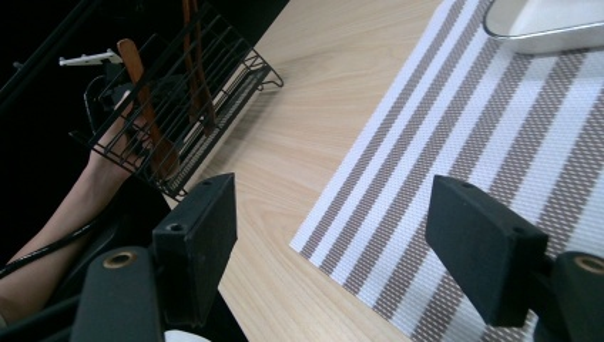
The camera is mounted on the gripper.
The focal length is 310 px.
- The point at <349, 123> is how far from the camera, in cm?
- approx. 25.2 cm
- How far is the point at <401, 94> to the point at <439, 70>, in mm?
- approx. 30 mm
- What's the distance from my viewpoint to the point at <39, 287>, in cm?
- approx. 43.2 cm
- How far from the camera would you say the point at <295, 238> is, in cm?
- approx. 21.8 cm
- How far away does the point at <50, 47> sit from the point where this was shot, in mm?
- approx. 908 mm
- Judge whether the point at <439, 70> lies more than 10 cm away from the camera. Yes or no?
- yes
